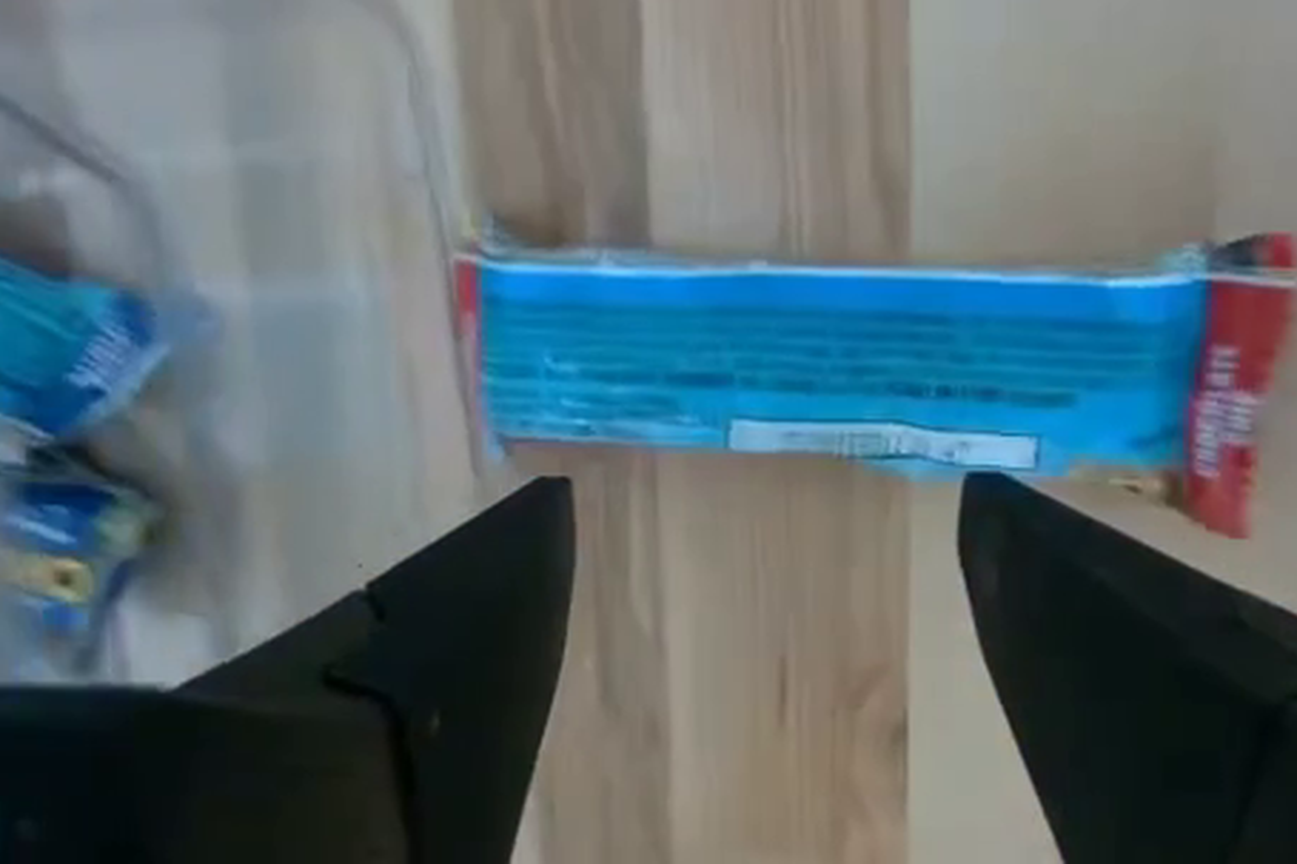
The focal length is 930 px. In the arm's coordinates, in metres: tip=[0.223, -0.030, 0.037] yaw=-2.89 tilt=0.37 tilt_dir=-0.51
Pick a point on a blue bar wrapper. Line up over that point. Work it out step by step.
Blue bar wrapper: pixel (7, 337)
Where the gripper would land: (813, 467)
Error right in the image ≈ -0.156 m
Error up in the image ≈ 0.017 m
Image right, in the arm's axes = (cos(yaw), sin(yaw)) = (cos(-2.89), sin(-2.89)) = (-0.969, -0.249)
Image up, in the arm's axes = (-sin(yaw), cos(yaw)) = (0.249, -0.969)
Move = error right * image right + error up * image up = -0.156 * (-0.969, -0.249) + 0.017 * (0.249, -0.969) = (0.155, 0.022) m
Target = tip + move = (0.223, -0.030) + (0.155, 0.022) = (0.378, -0.008) m
Length of the move = sqrt(0.155^2 + 0.022^2) = 0.157 m
Lined up before the move (within 0.02 m)? 0.157 >= 0.02, so no
